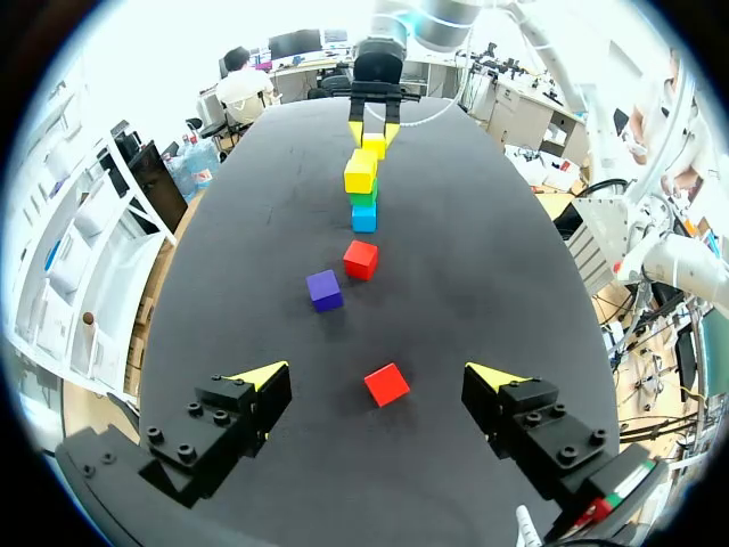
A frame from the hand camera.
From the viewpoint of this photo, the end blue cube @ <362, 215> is 0.30 metres away.
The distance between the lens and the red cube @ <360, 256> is 0.26 metres.
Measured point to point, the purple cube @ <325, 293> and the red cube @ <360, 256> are 0.06 metres apart.
